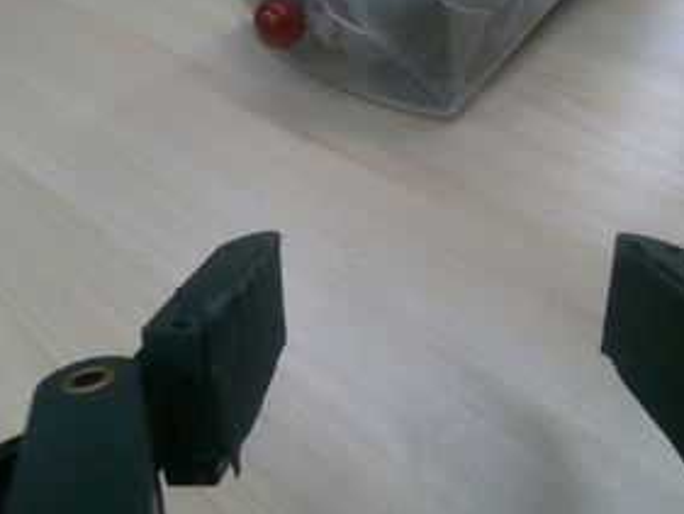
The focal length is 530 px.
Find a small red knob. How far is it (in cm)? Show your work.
Position in the image: (281, 20)
Edges: (254, 21), (305, 21)
Size in the image = 305 - 254 = 51 px
Physical size ≈ 1.7 cm
Depth = focal length × physical size / size in the image = 530 × 1.7 / 51 = 17.7 cm
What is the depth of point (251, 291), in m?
0.081
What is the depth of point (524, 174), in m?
0.178
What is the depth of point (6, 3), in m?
0.262
